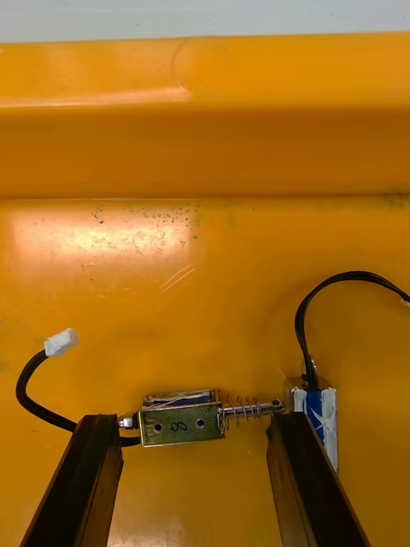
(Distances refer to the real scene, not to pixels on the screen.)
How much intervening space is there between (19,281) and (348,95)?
0.429 feet

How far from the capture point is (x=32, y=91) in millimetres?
68

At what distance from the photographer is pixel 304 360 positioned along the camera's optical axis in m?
0.120

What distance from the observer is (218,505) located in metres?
0.131

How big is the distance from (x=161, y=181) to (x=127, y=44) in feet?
0.160

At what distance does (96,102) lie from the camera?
0.224ft

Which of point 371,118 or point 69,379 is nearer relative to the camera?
point 371,118

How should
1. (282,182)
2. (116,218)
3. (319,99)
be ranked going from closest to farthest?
(319,99) < (282,182) < (116,218)

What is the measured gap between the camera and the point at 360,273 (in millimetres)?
124

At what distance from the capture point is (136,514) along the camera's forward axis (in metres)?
0.133

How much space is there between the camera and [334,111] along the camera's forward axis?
0.222 feet

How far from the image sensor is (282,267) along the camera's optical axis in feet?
0.428

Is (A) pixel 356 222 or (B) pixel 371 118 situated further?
(A) pixel 356 222

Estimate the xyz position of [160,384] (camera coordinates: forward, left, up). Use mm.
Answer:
(133, 15, -47)

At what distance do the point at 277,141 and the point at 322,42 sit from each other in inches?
0.86

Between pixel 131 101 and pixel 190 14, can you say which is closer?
pixel 131 101

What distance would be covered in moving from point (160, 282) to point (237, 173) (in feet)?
0.174

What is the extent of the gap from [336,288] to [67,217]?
11.0cm

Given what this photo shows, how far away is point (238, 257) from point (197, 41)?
79mm

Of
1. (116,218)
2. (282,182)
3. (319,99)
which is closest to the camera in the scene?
(319,99)

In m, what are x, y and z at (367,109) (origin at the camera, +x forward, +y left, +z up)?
(0.067, -0.034, 0.031)

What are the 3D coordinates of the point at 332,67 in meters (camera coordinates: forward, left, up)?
(0.065, -0.026, 0.038)

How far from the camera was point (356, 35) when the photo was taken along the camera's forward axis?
0.064 meters
